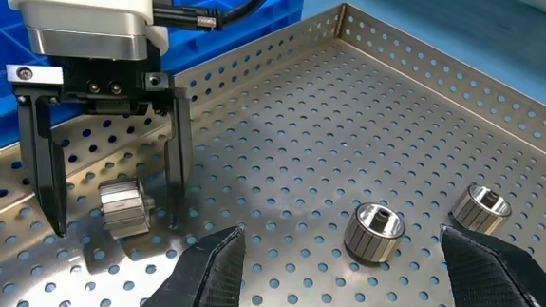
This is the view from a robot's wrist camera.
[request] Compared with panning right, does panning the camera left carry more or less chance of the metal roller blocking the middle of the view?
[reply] Less.
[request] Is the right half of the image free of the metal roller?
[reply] No.
